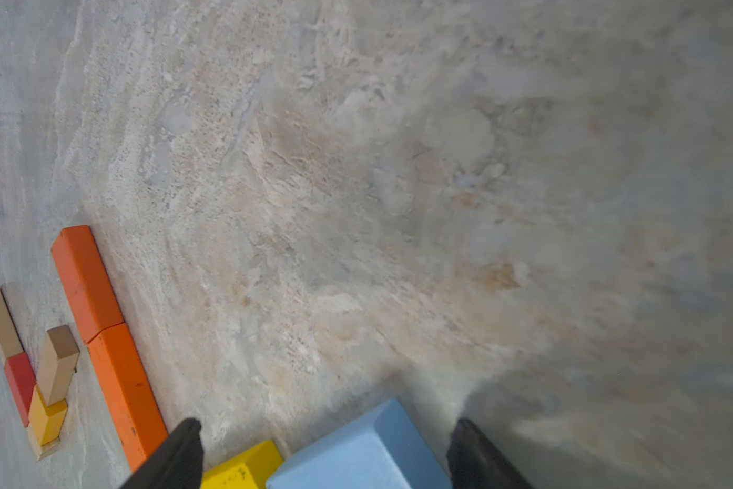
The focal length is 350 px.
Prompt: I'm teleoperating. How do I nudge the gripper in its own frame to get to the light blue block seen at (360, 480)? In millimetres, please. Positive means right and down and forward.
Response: [8, 14, -1]

